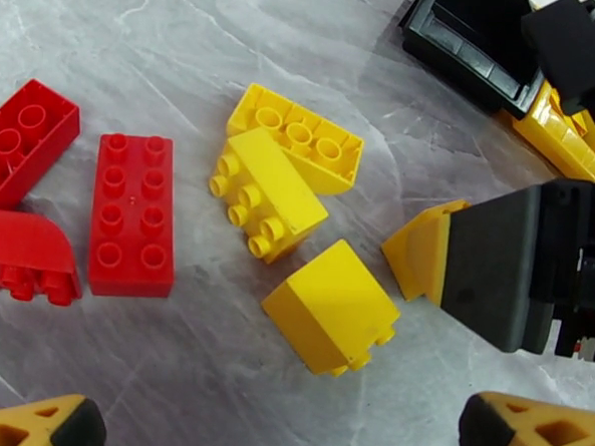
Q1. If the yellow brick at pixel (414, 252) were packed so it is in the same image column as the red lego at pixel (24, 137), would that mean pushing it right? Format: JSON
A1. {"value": "no"}

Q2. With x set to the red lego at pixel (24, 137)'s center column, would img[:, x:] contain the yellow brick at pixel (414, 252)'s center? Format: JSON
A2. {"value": "yes"}

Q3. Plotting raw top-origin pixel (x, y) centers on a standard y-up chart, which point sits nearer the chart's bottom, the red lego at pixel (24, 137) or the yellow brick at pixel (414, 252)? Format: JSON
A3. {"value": "the red lego"}

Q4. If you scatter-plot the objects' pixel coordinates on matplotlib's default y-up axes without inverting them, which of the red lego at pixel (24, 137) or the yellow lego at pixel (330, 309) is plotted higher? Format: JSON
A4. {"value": "the yellow lego"}

